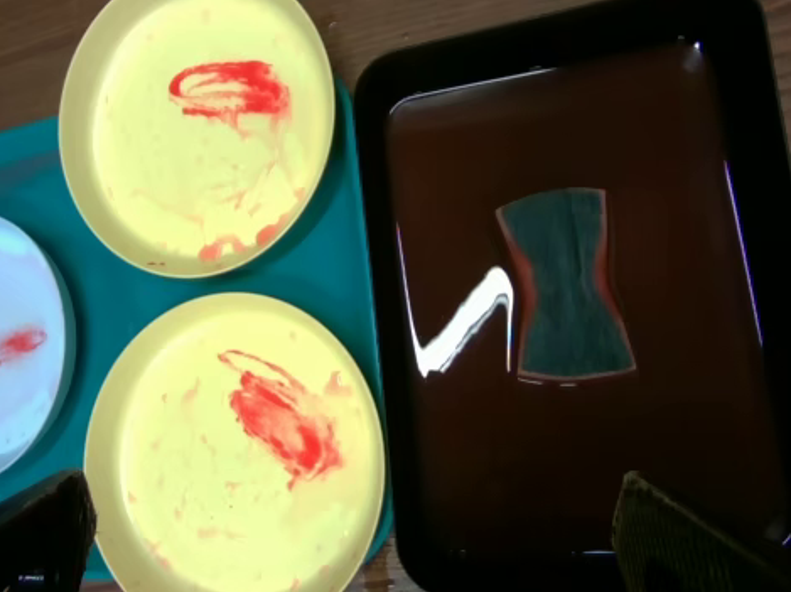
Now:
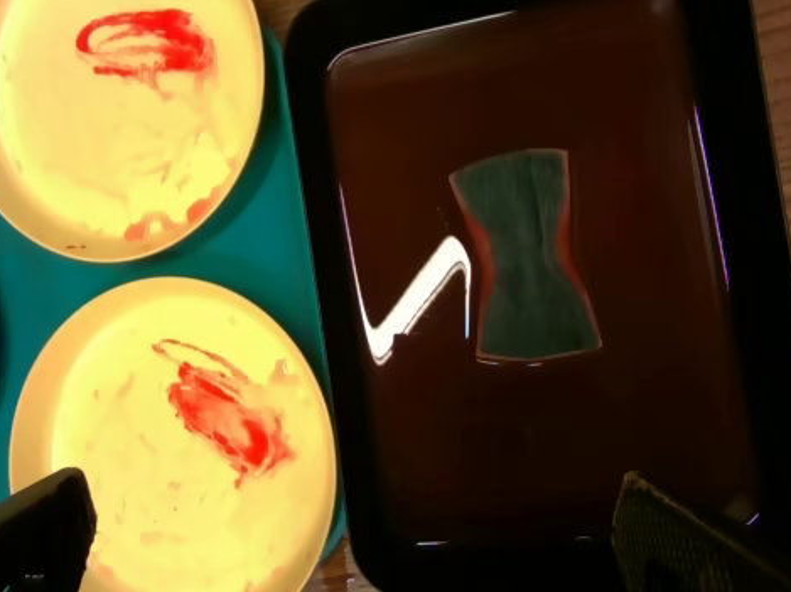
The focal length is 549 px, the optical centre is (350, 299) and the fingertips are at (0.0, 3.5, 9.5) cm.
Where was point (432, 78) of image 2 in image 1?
[482, 124]
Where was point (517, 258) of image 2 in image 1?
[557, 285]
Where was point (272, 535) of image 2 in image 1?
[320, 535]
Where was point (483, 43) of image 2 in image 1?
[528, 94]
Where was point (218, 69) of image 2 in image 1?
[291, 112]
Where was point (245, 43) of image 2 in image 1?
[317, 90]
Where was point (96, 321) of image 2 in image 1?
[170, 331]
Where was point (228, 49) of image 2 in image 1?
[301, 95]
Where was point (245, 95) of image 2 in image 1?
[314, 135]
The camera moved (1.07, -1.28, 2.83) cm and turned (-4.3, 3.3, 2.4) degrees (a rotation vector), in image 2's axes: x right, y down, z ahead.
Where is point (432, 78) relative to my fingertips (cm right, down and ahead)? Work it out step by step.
Same point in image 1: (482, 124)
Lens distortion: small
Corrected for the turn = (482, 124) rotated by (4.3, -3.3, -2.4) degrees = (444, 75)
Shift in x = 444 - 432 = 12 px
Pixels from centre = 444 - 350 = 94 px
Depth = (focal length × move right - pixels from centre × move ahead) / shift = (549 × 1.07 - 94 × 2.83) / 12 = (587.43 - 266.02) / 12 = 321.41 / 12 = 26.8 cm
Right of the camera = (x - centre x) × depth / focal length = (432 - 350) × 26.8 / 549 = 4.0 cm
Down from the camera = (y - centre y) × depth / focal length = (78 - 299) × 26.8 / 549 = -10.8 cm
From the fingertips = (right, down, depth) - fingertips = (4.0, -10.8, 26.8) - (0.0, 3.5, 9.5) = (4.0, -14.3, 17.3) cm
Is that point where the fingertips would close? no
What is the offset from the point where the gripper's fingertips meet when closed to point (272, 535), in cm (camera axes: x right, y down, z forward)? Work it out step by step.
Same point in image 1: (320, 535)
Lens distortion: small
Corrected for the turn = (320, 535) rotated by (4.3, -3.3, -2.4) degrees = (298, 490)
Shift in y = 490 - 535 = -45 px
Pixels from centre = 490 - 299 = 191 px
Depth = (focal length × move down - pixels from centre × move ahead) / shift = (549 × (-1.28) - 191 × 2.83) / (-45) = (-702.72 - 540.53) / (-45) = -1243.25 / (-45) = 27.6 cm
Right of the camera = (x - centre x) × depth / focal length = (272 - 350) × 27.6 / 549 = -3.9 cm
Down from the camera = (y - centre y) × depth / focal length = (535 - 299) × 27.6 / 549 = 11.9 cm
From the fingertips = (right, down, depth) - fingertips = (-3.9, 11.9, 27.6) - (0.0, 3.5, 9.5) = (-3.9, 8.4, 18.1) cm
Is that point where the fingertips would close? no
